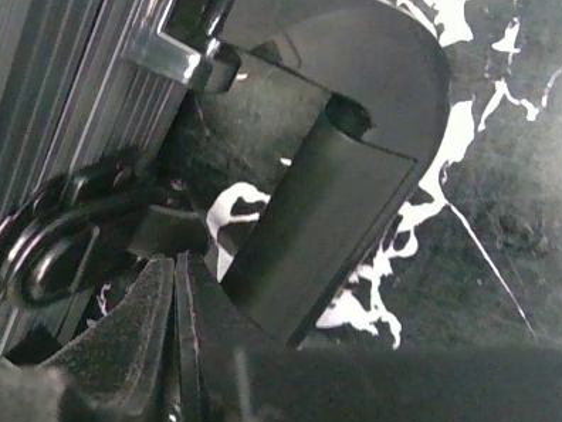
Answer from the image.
Query: Guess how far the surface at [540, 274] is from the lens.
Result: about 14.8 centimeters
Query: Hey, which is nearer the camera, the surface at [136, 130] or the surface at [51, 232]?
Result: the surface at [51, 232]
Query: What's the range from the camera to the surface at [212, 184]?
Result: about 16.8 centimeters
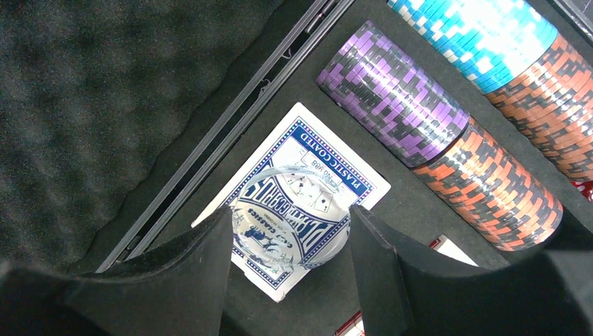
Query: Guess how far the surface at [59, 205] is from the lens.
Result: about 16.0 centimeters
Query: Hey, which is nearer the camera, the surface at [37, 59] or the surface at [412, 196]?
Result: the surface at [37, 59]
Query: What's the range from the camera to the surface at [168, 306]?
Result: about 6.9 centimeters
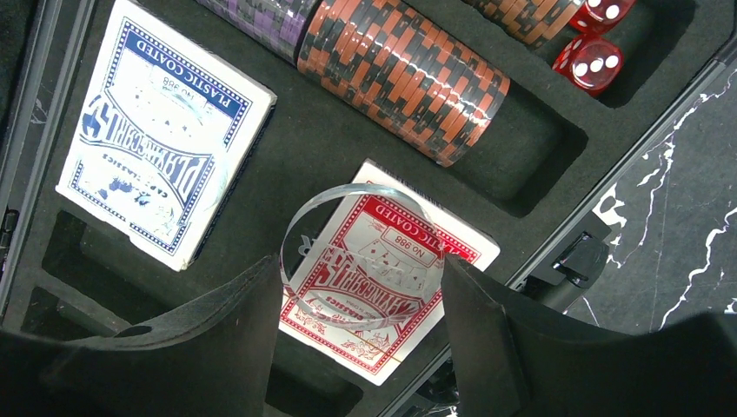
Query: Guess how far the surface at [381, 372] is from the lens.
Result: about 17.9 centimeters
Query: Hey, which is nearer the camera, the surface at [404, 359] or the surface at [263, 54]?
Result: the surface at [263, 54]
Query: What's the range from the camera to the surface at [226, 85]?
Result: about 14.0 centimeters
